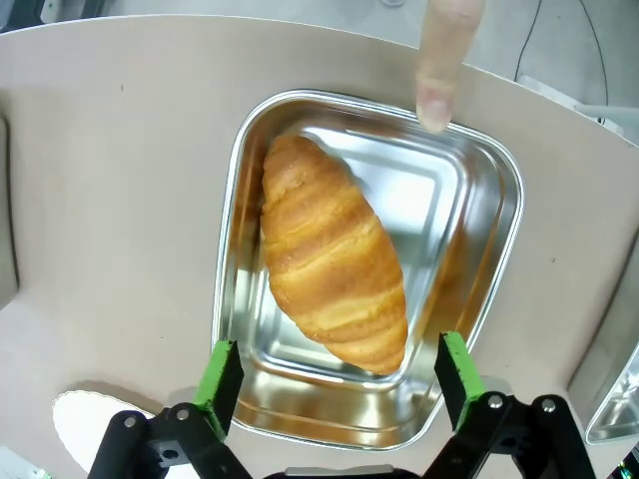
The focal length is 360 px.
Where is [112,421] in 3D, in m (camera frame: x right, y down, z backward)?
(-0.062, 0.052, -0.086)

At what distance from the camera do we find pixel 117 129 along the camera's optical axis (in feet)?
0.634

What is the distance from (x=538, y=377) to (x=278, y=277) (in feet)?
0.726

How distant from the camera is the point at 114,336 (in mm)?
247

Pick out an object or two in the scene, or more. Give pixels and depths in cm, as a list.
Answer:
- bread (331, 265): 16.5 cm
- container (489, 263): 15.9 cm

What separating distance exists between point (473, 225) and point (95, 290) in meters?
0.261

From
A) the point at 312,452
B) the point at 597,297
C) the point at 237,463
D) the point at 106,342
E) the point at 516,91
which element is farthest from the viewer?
the point at 312,452

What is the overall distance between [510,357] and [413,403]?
8.5cm

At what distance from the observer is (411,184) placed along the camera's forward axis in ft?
0.631

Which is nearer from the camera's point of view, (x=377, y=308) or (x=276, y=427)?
(x=377, y=308)

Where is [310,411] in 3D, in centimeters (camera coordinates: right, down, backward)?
(-0.6, 10.4, -21.2)

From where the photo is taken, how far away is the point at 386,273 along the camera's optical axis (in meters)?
0.172

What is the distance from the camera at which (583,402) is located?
0.206 m

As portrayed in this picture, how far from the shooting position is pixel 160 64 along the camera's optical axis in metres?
0.179

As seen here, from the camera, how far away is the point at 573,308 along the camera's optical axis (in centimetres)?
21.4

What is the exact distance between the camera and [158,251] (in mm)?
220

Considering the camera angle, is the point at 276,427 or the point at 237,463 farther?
the point at 276,427

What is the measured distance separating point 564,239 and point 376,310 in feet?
0.457
